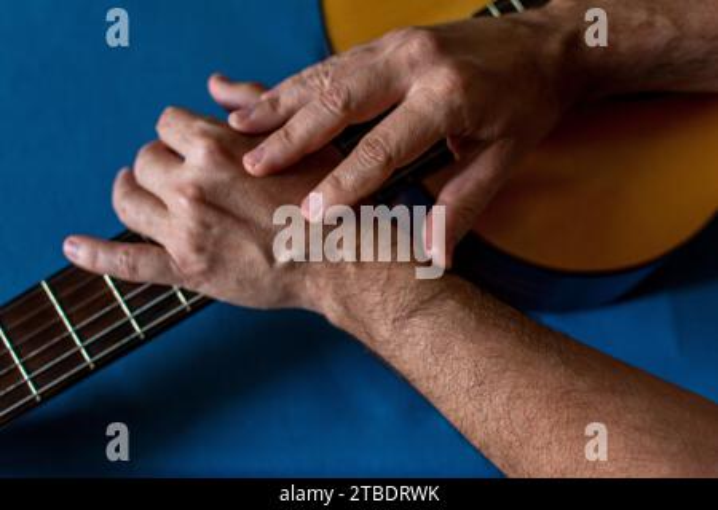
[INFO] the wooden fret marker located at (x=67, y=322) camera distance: 645 mm
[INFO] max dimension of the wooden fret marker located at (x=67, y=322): 52 mm
